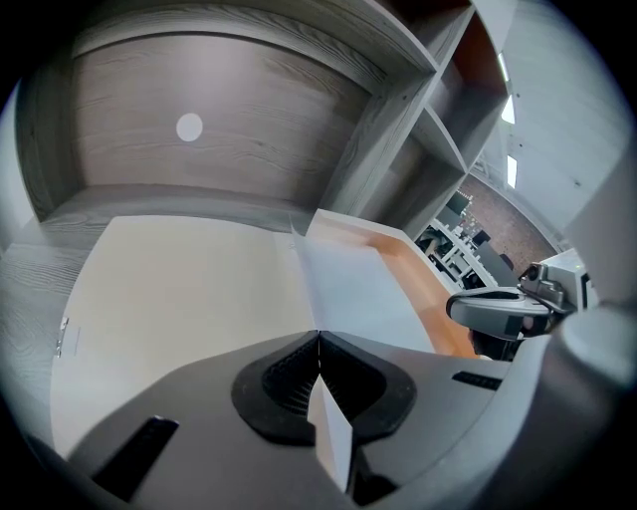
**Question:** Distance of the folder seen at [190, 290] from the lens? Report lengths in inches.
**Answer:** 4.6 in

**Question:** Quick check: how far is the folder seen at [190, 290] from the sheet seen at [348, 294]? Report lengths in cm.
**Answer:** 18.4 cm

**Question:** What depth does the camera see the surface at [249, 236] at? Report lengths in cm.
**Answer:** 19.4 cm

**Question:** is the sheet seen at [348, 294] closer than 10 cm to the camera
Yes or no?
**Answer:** no

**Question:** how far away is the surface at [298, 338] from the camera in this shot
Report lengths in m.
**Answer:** 0.097 m

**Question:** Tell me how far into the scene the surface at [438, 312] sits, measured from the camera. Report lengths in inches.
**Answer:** 8.2 in

